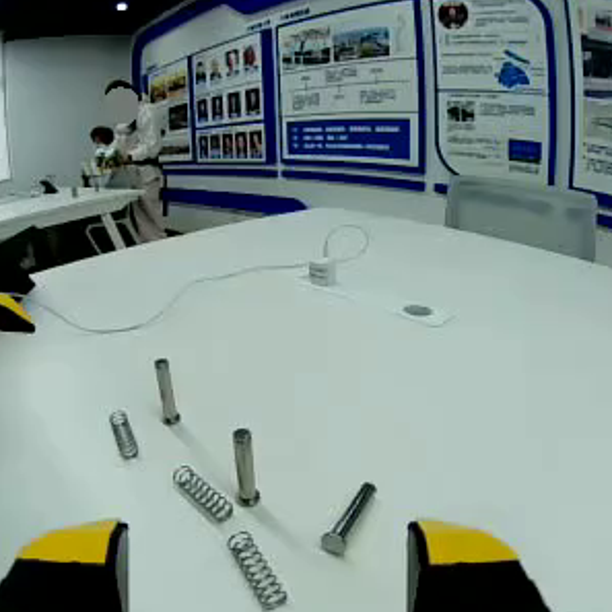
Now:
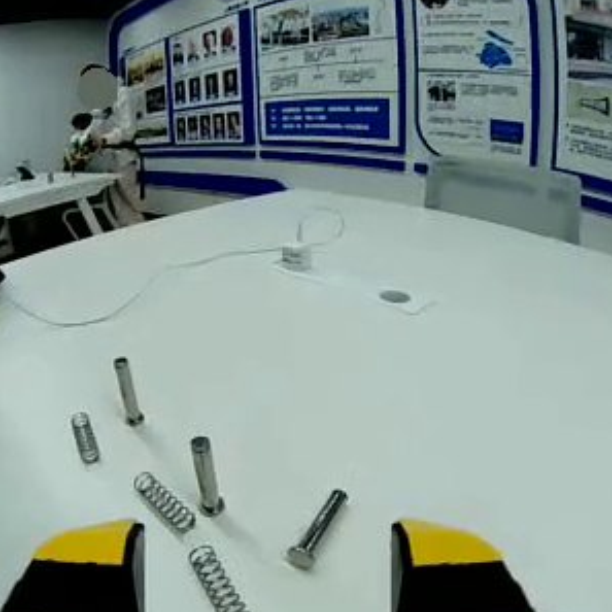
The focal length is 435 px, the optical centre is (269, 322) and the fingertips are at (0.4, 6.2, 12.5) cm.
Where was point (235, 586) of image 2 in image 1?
[272, 568]
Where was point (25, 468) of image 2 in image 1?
[62, 463]
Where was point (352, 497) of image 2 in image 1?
[380, 490]
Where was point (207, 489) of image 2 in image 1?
[244, 481]
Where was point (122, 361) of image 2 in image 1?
[163, 362]
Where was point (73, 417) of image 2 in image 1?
[111, 415]
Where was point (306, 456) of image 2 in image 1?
[335, 454]
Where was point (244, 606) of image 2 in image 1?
[280, 587]
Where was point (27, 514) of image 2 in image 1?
[62, 505]
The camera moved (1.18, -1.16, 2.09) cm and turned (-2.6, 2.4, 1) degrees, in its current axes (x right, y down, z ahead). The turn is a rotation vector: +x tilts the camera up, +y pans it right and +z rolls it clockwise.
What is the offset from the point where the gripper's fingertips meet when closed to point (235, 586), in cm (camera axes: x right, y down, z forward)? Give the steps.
In image 1: (272, 568)
Lens distortion: too large to triangulate
Depth by eye ≈ 20.9 cm
Right of the camera ≈ -1.8 cm
Down from the camera ≈ 14.6 cm
Offset = (right, down, depth) − fingertips = (-1.8, 14.6, 20.9) − (0.4, 6.2, 12.5) = (-2.2, 8.4, 8.4) cm
If I closed now, would that point be between the fingertips? no
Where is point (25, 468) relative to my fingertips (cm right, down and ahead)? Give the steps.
In image 1: (62, 463)
Lens distortion: too large to triangulate
Depth by eye ≈ 28.7 cm
Right of the camera ≈ -18.9 cm
Down from the camera ≈ 11.4 cm
Offset = (right, down, depth) − fingertips = (-18.9, 11.4, 28.7) − (0.4, 6.2, 12.5) = (-19.3, 5.2, 16.2) cm
If I closed now, would that point be between the fingertips? no
